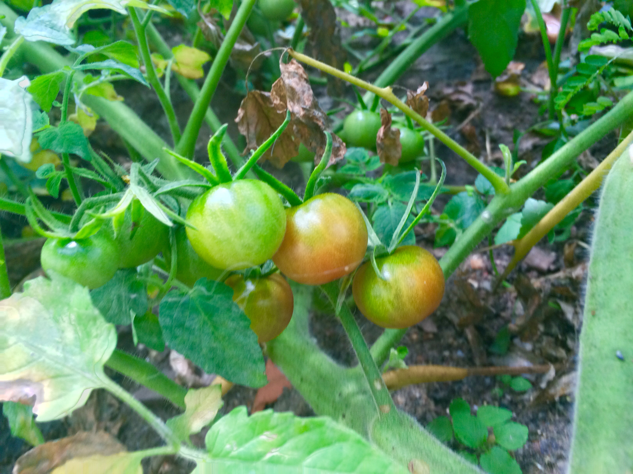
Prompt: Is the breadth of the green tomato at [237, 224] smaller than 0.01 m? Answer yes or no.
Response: No

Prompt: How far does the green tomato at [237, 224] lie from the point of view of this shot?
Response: 0.142 m

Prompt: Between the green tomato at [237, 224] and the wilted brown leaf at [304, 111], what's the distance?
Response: 0.065 m

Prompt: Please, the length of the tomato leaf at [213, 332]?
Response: 0.041 m

